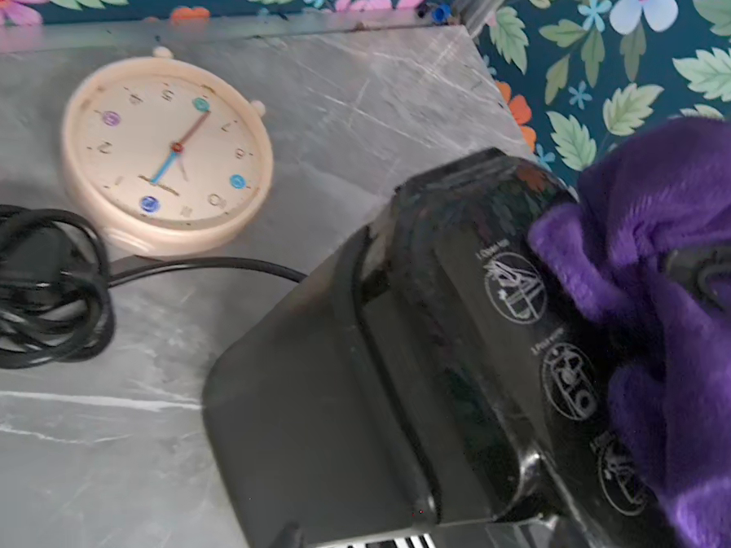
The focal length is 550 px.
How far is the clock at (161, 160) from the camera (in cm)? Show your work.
True span ≈ 13.1 cm
Opposite edges: (116, 246), (208, 72)
Span in pixels = √((208 − 116)² + (246 − 72)²) = 197 px
Distance = focal length × true span ÷ span in pixels = 550 × 13.1 ÷ 197 = 36.6 cm
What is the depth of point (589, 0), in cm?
59.1
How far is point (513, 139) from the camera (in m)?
0.613
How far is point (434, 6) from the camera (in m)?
0.648
